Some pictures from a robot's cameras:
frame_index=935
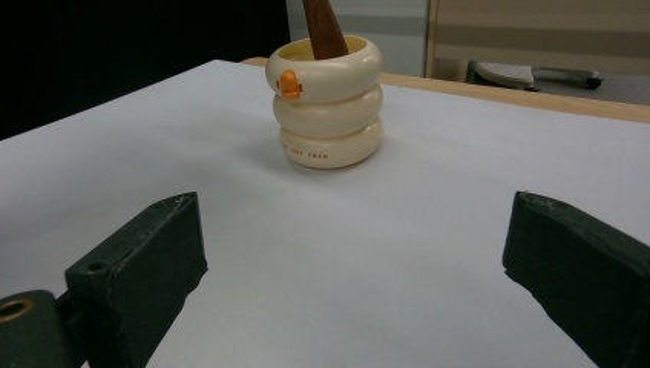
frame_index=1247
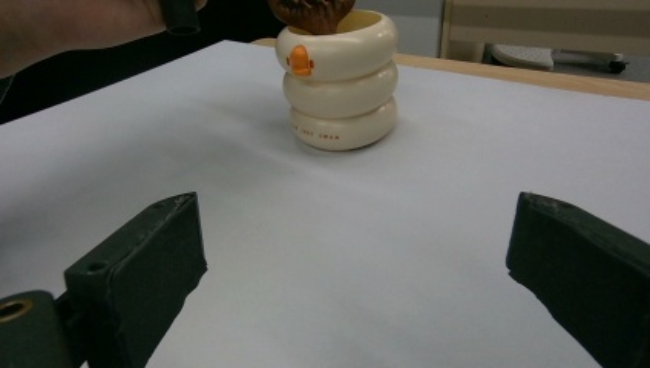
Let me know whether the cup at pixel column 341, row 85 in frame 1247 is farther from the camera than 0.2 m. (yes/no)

Yes.

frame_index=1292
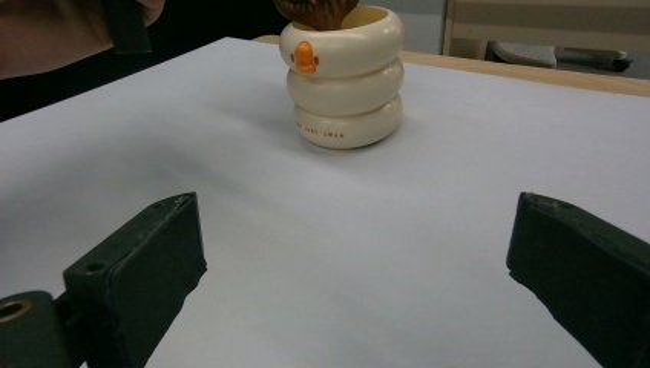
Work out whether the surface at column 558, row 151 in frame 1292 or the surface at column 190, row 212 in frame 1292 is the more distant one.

surface at column 558, row 151 in frame 1292

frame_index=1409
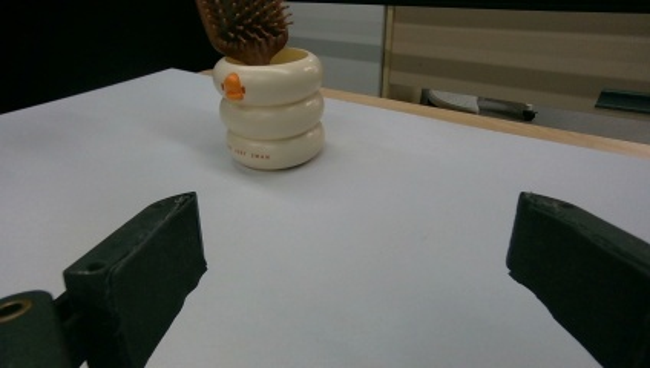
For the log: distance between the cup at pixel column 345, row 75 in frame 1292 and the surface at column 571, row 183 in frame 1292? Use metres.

0.179

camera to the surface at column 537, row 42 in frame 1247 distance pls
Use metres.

1.220

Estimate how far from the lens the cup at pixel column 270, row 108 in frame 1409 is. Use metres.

0.294

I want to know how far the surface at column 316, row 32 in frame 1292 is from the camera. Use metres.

0.241

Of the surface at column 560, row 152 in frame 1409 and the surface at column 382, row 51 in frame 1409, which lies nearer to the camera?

surface at column 560, row 152 in frame 1409

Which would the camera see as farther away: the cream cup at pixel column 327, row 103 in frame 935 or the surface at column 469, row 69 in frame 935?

surface at column 469, row 69 in frame 935

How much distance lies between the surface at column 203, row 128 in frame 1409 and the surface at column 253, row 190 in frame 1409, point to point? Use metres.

0.169

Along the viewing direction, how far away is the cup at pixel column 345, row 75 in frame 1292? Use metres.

0.252

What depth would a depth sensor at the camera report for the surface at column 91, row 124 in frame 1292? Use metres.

0.402

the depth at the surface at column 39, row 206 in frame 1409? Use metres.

0.286

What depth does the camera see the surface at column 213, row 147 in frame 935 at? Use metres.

0.372

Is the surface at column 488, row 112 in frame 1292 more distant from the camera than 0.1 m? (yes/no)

Yes.

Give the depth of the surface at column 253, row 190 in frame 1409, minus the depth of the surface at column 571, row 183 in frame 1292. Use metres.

0.067

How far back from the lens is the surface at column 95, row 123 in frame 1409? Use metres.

0.439

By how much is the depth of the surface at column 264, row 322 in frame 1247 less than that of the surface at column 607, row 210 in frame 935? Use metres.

0.054

